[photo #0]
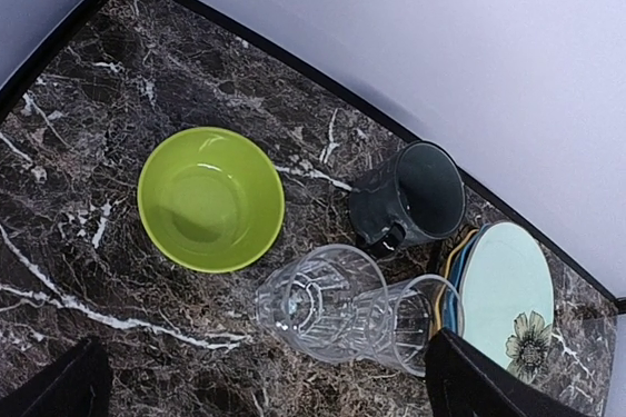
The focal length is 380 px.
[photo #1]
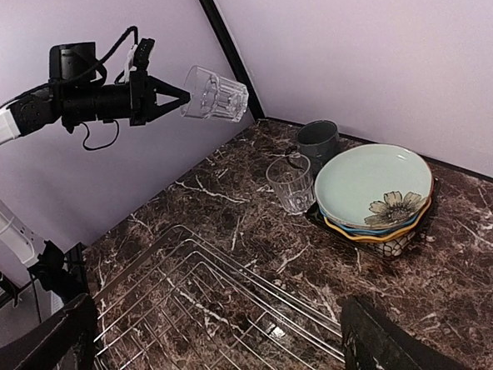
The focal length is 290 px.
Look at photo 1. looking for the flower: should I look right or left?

right

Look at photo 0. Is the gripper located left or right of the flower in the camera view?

left

